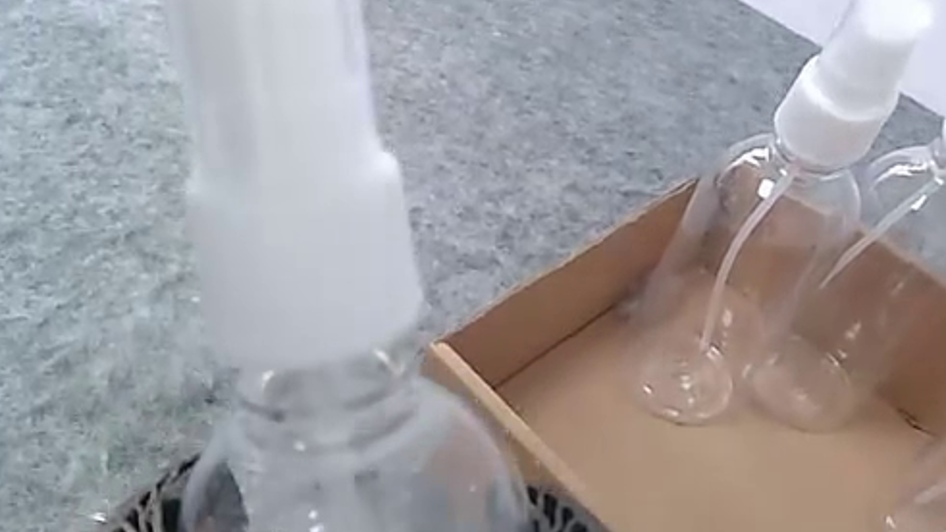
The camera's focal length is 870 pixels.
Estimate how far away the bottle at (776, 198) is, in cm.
25.0
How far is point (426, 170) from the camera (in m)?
0.373
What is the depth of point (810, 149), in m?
0.215
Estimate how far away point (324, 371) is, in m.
0.103
